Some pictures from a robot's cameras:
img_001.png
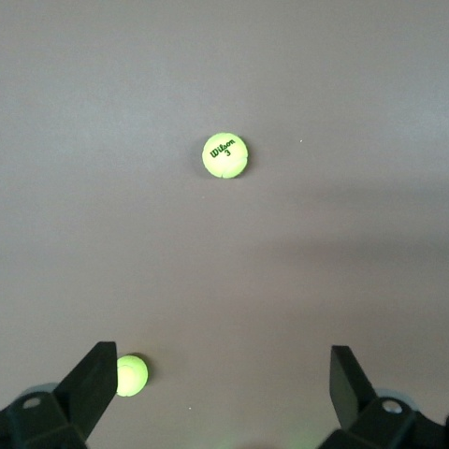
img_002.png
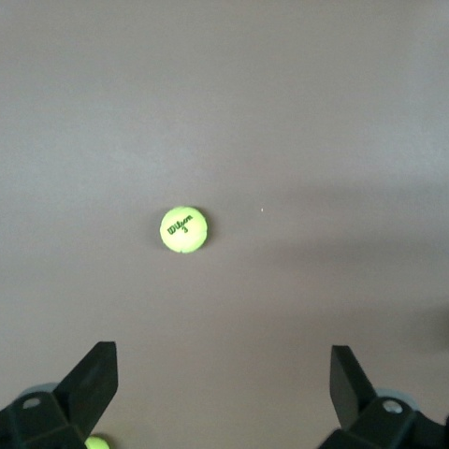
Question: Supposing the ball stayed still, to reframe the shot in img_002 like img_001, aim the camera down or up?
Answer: Down.

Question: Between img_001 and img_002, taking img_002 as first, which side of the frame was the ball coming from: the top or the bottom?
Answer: The bottom.

